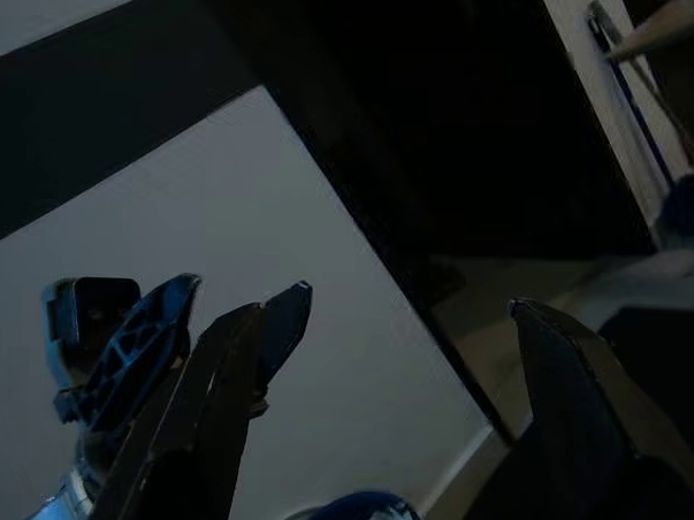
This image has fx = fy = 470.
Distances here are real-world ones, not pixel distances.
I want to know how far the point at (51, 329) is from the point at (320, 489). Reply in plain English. Estimated: 80.6 centimetres.
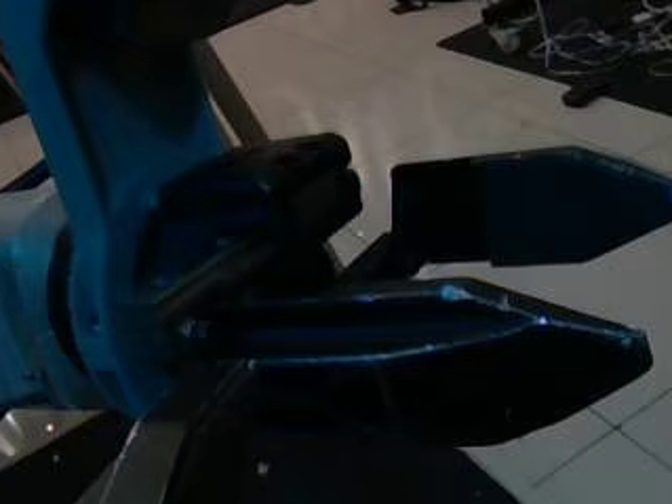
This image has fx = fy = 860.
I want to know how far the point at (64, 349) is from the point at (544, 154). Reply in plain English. Estimated: 12.1 centimetres.
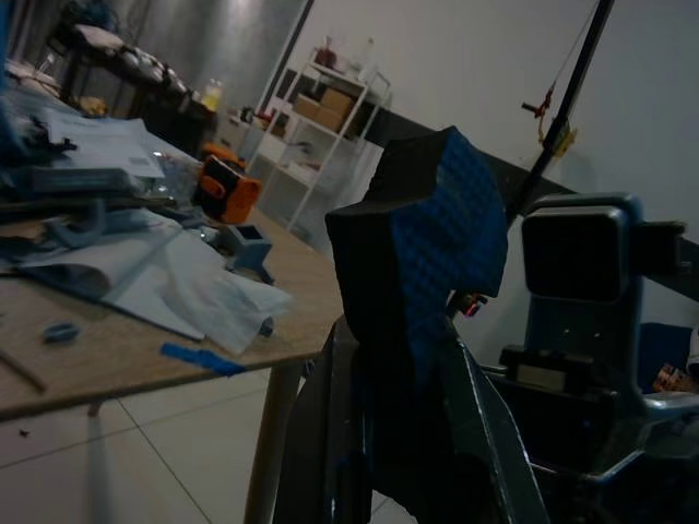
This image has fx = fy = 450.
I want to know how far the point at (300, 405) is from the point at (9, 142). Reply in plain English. Estimated: 46.0 centimetres.
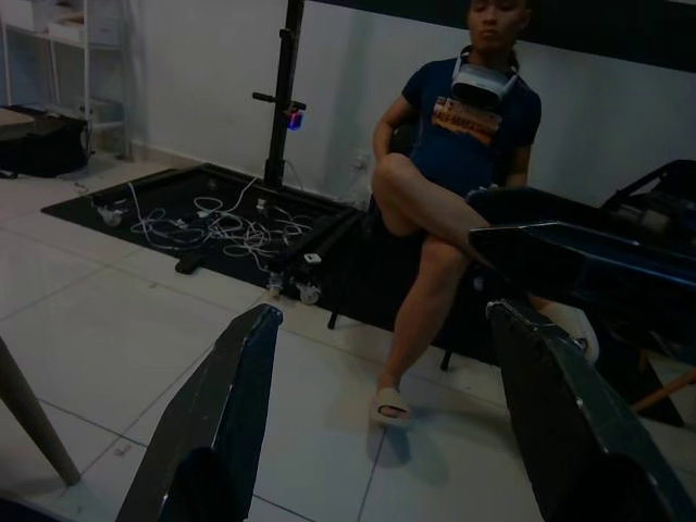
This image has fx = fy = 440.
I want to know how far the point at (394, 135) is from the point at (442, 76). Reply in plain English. Estimated: 24.4 centimetres.
